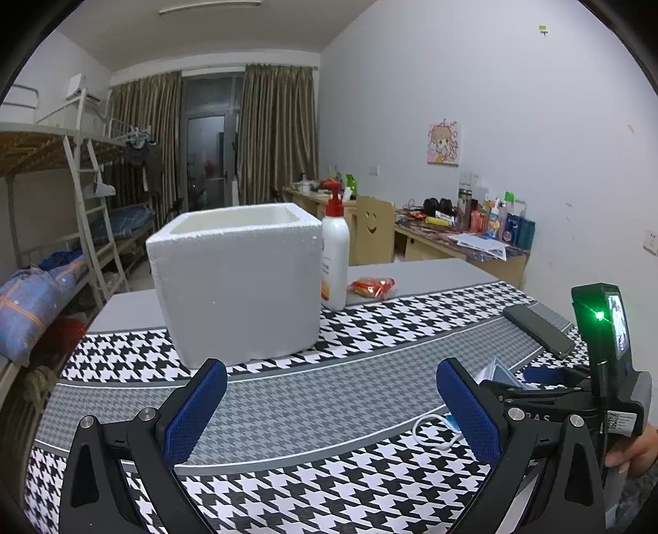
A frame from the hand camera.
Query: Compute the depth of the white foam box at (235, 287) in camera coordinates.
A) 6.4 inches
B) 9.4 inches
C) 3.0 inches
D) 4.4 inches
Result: B
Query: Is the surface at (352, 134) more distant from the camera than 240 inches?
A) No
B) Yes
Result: A
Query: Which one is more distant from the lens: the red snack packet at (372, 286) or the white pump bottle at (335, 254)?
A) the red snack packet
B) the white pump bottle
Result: A
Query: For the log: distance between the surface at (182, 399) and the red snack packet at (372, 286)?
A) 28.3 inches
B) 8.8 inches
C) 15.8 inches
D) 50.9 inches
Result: C
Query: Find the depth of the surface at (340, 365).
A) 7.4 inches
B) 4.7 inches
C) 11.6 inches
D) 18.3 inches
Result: C
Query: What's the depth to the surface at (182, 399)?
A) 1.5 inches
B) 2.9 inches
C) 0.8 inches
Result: B
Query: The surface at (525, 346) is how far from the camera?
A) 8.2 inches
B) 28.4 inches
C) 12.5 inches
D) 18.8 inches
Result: C
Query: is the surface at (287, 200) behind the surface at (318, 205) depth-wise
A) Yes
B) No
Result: A
